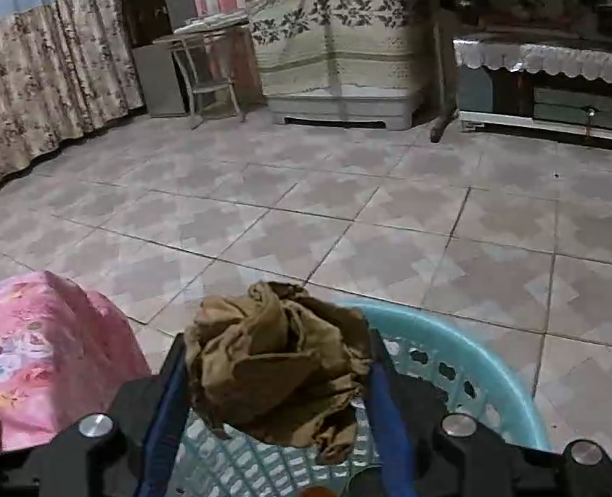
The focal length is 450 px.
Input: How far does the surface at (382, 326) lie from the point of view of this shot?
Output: 0.299 meters
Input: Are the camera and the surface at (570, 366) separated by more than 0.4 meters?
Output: yep
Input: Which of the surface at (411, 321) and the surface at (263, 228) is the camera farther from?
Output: the surface at (263, 228)
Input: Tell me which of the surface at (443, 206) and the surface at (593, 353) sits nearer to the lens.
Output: the surface at (593, 353)
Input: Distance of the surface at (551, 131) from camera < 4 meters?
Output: yep
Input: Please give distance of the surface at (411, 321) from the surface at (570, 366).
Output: 0.704 meters
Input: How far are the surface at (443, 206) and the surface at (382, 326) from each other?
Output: 1.125 meters
